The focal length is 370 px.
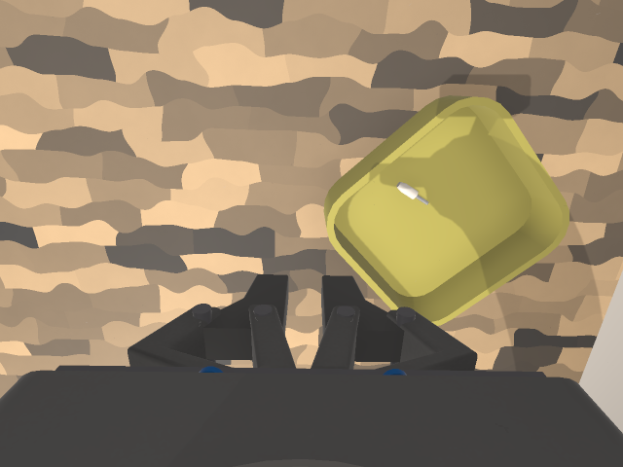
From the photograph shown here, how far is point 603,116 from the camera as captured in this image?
1.264 feet

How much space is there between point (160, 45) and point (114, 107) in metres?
0.08

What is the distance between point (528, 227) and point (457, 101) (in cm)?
18.4

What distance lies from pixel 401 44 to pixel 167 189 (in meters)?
0.28

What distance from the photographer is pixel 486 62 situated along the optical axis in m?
0.36

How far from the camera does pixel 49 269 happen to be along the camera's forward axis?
1.435 ft

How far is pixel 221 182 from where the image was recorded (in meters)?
0.40

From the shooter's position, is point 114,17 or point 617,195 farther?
point 617,195

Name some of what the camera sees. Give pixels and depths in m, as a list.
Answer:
- plug (410, 192): 0.397 m
- bin (462, 217): 0.420 m

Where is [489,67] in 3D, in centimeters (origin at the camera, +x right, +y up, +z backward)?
(17.6, 16.4, -36.6)

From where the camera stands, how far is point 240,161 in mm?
395

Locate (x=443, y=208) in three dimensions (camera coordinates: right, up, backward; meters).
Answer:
(0.148, 0.028, -0.416)

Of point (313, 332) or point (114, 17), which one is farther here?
point (313, 332)

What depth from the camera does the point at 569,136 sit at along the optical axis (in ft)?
1.29

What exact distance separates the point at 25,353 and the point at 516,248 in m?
0.62

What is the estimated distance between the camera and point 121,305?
45.8 centimetres

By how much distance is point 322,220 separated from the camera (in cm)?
42.2

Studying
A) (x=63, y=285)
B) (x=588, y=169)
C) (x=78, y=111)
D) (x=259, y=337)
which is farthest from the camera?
(x=63, y=285)
